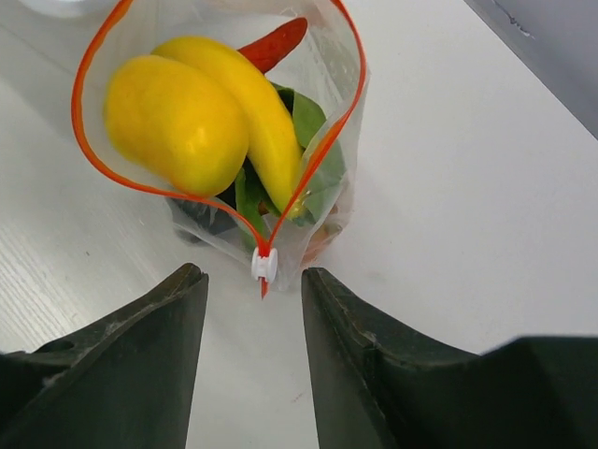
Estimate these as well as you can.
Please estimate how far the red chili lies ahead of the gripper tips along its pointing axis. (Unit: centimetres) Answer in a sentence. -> Along where the gripper points, the separation between its tips and the red chili is 17.0 cm.
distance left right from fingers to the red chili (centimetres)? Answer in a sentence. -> The TCP must translate sideways to align with the red chili, by 1.0 cm right.
